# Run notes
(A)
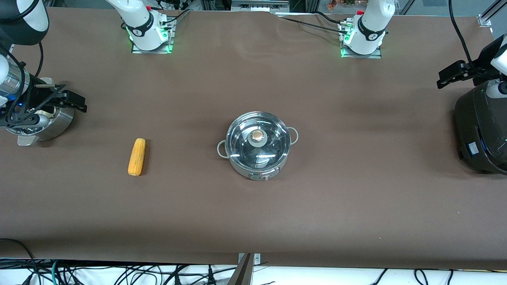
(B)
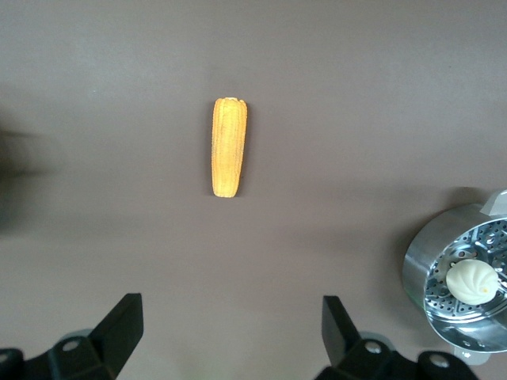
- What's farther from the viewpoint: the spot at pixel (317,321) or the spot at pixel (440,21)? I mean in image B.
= spot at pixel (317,321)
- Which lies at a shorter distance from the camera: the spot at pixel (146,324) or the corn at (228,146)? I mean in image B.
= corn at (228,146)
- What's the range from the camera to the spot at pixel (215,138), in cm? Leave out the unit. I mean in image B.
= 45.9
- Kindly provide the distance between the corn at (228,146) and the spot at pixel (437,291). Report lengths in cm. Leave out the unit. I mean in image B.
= 46.9
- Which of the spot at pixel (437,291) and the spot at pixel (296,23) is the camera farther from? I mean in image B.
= spot at pixel (437,291)
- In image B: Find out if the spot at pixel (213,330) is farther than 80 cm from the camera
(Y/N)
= N.
